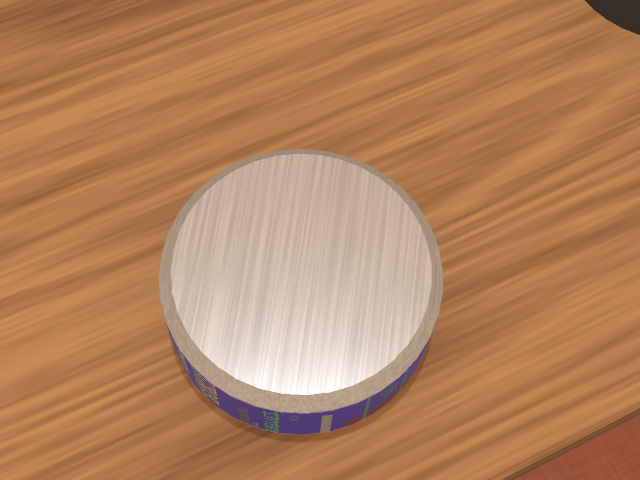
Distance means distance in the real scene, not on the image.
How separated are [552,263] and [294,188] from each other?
0.095 m

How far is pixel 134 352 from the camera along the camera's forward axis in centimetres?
31.0

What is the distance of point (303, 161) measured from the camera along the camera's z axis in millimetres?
301

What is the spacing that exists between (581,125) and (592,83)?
1.9 centimetres

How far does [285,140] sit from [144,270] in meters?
0.068

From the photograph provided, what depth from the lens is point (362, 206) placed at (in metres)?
0.295

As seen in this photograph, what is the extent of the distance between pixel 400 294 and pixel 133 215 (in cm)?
10.2

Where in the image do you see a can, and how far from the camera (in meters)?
(300, 290), 0.283 meters

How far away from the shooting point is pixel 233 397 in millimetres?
275

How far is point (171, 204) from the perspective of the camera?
0.332 m

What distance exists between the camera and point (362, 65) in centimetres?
35.8

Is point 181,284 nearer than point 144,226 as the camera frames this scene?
Yes

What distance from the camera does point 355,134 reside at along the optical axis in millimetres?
346

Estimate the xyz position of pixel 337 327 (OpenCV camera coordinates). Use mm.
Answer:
(5, 25, 279)

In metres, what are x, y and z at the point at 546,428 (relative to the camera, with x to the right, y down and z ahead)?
(0.071, 0.059, 0.304)

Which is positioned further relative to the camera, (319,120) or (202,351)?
(319,120)

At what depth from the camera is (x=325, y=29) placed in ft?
1.196

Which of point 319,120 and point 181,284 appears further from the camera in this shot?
point 319,120
